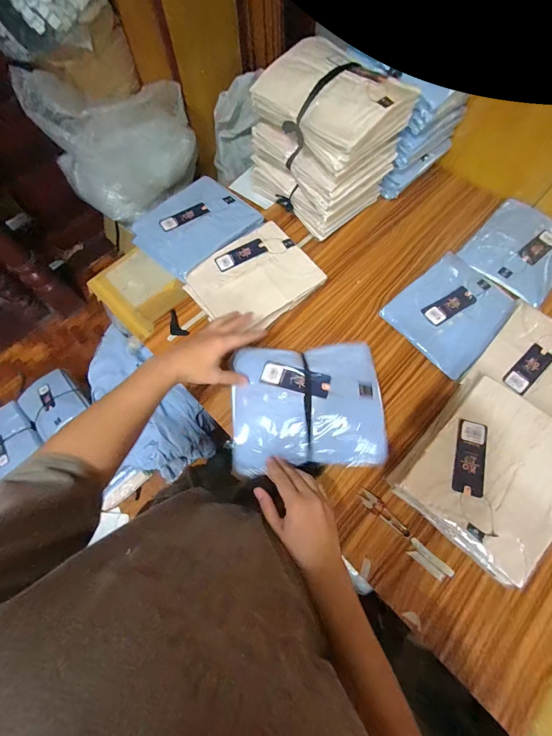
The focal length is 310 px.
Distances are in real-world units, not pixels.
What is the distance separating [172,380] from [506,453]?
54.6cm

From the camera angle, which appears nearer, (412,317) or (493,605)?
(493,605)

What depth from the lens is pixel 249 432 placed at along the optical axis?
0.526 meters

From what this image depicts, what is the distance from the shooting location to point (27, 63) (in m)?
1.200

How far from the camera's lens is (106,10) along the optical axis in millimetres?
1141

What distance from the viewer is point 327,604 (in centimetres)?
38.5

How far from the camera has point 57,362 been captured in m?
1.590

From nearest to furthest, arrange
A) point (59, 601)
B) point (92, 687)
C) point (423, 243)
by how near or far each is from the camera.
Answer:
1. point (92, 687)
2. point (59, 601)
3. point (423, 243)

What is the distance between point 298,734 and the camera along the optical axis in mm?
195

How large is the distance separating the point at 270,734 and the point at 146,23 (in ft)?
7.153

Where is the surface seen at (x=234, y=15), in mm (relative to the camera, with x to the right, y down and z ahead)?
(-167, -1405, 1235)

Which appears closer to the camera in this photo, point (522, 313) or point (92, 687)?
point (92, 687)

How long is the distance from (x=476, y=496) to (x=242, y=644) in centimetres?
42.3

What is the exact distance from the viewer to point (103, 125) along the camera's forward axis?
3.746 ft

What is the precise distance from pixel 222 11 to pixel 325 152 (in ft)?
3.991

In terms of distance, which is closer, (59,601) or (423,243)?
(59,601)

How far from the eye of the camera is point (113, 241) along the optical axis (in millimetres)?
1618

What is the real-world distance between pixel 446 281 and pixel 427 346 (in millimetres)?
164

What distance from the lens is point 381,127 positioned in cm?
56.8

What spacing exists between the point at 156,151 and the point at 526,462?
1.580 metres

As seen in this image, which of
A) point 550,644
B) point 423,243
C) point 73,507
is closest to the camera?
point 73,507

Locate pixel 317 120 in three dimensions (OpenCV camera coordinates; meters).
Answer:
(0.076, -0.454, 0.567)

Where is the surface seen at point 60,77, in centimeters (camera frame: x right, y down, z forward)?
(-84.4, -113.8, 121.4)
